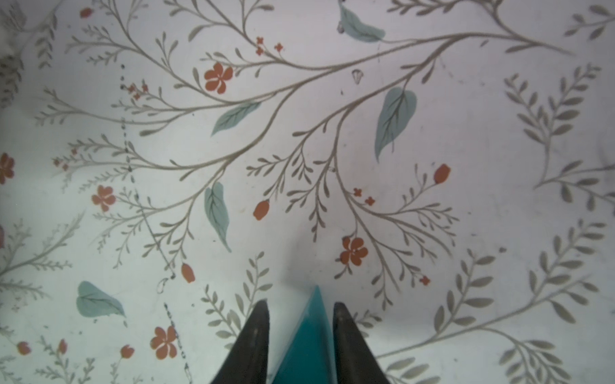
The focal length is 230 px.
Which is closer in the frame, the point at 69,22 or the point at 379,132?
the point at 379,132

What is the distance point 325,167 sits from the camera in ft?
0.36

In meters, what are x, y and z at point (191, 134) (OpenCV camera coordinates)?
(-0.062, -0.029, 0.119)

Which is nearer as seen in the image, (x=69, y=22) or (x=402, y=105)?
(x=402, y=105)

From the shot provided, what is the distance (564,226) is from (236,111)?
0.505 feet

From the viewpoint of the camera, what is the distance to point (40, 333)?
129 millimetres

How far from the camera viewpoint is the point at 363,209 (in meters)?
0.11

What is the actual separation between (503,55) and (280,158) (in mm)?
108

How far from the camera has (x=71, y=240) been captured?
12.7 centimetres

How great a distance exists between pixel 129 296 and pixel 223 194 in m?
0.07

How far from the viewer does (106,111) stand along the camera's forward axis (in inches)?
4.92

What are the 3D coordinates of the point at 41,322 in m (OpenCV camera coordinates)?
(-0.155, 0.071, 0.129)

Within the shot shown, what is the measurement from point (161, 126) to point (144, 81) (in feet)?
0.09

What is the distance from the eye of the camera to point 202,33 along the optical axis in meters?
0.12

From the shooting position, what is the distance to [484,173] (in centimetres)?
10.2

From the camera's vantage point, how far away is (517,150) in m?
0.10

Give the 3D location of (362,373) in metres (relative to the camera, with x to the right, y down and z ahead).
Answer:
(0.015, 0.045, 0.062)

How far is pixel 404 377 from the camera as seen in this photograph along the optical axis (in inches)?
4.10

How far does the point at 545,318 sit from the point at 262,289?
122 mm

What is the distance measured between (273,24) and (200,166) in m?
0.08
